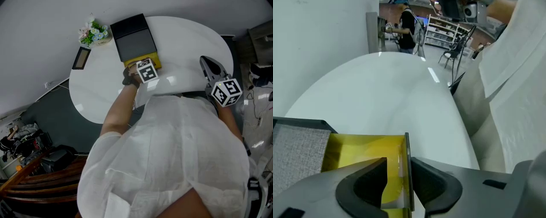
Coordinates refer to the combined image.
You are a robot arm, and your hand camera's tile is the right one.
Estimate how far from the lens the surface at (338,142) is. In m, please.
approximately 0.114 m

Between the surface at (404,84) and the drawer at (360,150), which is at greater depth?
the surface at (404,84)

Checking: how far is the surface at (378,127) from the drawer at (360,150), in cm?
approximately 5.6 cm

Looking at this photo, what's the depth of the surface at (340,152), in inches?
approximately 4.4 in

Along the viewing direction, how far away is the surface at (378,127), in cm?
approximately 16.4 cm

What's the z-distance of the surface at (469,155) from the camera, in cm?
approximately 15.5 cm

